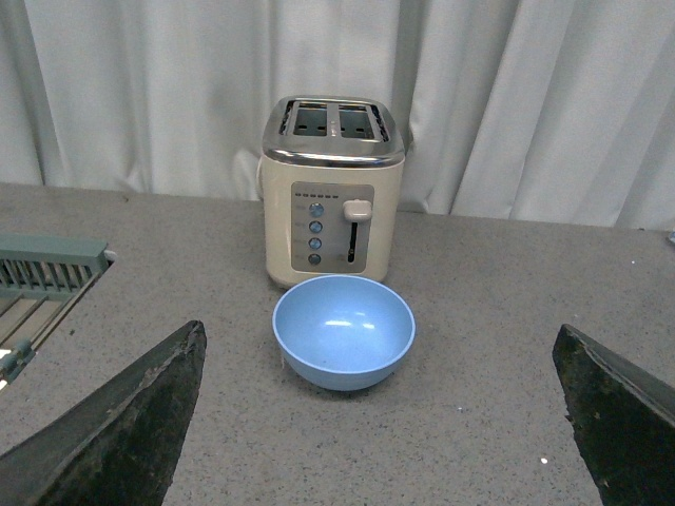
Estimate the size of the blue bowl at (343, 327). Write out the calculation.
True span ≈ 13.0 cm
Opposite edges: (275, 333), (413, 333)
Span in the image = 413 − 275 = 138 px
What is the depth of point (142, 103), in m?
0.645
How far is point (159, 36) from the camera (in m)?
0.584
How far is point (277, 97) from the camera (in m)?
0.620
